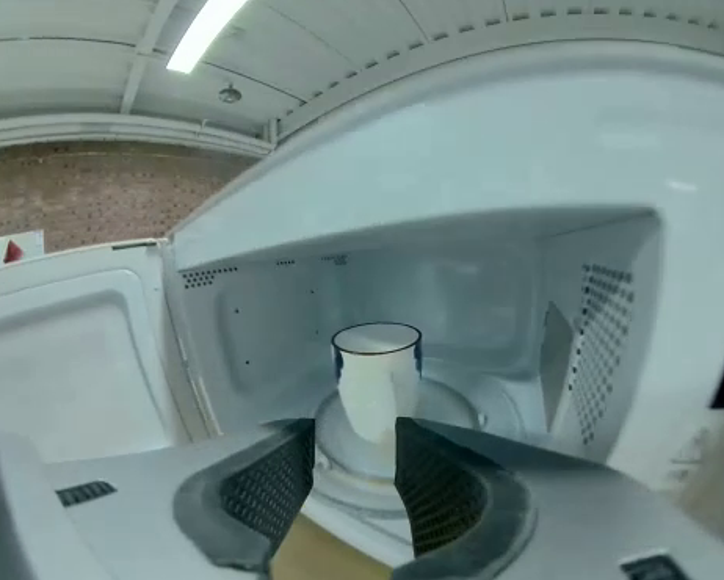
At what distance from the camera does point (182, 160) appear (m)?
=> 2.2 m
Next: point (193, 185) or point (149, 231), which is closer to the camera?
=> Point (149, 231)
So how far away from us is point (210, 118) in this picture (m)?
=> 2.3 m
